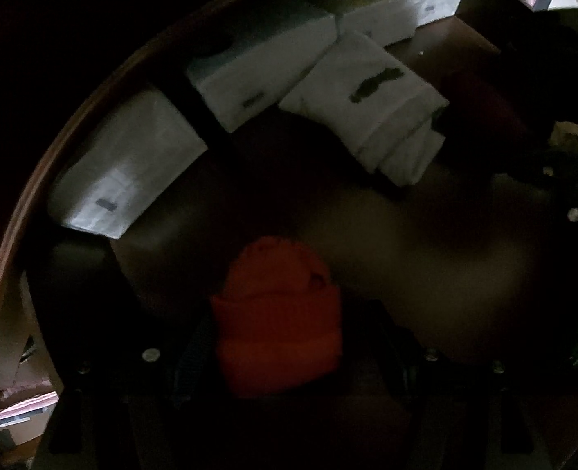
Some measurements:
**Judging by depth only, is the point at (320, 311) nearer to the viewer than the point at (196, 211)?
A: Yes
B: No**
A

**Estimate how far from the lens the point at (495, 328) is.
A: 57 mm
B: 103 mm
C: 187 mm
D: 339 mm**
B

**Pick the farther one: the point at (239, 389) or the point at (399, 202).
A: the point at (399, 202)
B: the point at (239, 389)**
A

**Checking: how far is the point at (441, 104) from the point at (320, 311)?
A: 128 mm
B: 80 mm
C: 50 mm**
A

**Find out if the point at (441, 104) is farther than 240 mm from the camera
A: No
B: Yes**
A

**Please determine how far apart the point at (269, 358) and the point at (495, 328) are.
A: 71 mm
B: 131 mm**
B

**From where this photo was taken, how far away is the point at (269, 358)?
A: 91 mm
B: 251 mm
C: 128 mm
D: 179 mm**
A

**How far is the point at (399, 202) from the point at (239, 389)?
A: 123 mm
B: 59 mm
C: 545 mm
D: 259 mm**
A

